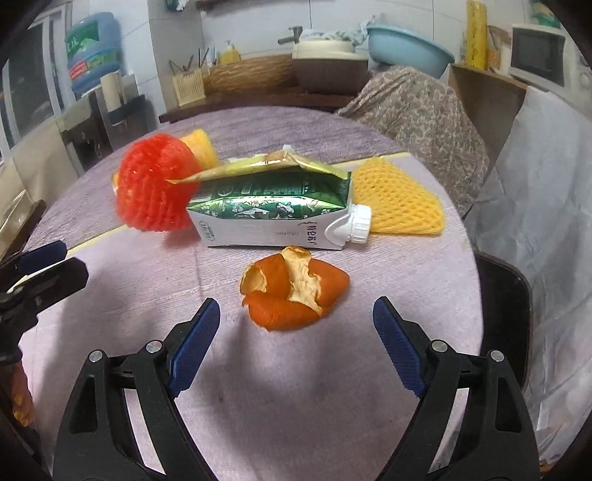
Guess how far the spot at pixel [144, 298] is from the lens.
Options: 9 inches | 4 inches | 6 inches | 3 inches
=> 6 inches
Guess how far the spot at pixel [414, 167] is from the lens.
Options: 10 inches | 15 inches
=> 10 inches
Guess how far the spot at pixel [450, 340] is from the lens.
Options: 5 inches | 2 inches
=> 5 inches
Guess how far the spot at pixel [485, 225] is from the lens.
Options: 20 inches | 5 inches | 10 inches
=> 20 inches
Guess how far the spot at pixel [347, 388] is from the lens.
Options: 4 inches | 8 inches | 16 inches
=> 4 inches
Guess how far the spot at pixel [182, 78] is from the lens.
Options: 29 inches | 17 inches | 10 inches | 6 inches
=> 29 inches
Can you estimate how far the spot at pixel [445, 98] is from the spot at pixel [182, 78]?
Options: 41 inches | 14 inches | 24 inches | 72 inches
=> 41 inches
